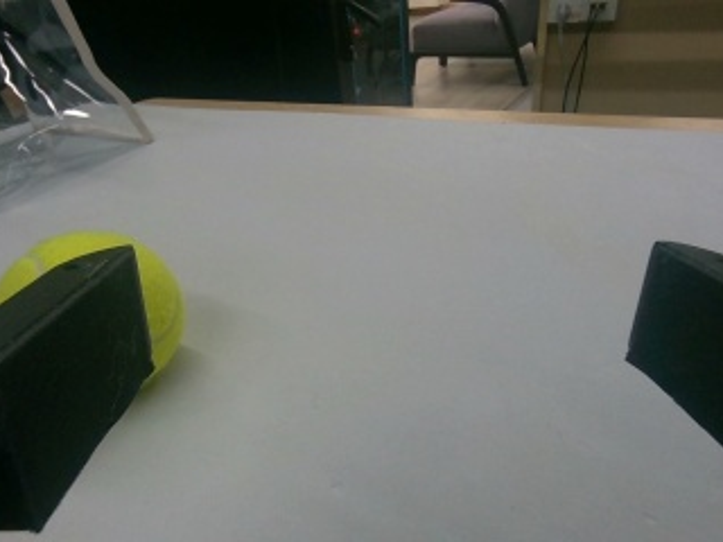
Q: Does this frame include the ball?
A: Yes
Q: How far back from the lens is the surface at (177, 46)?
A: Looks like 117.8cm.
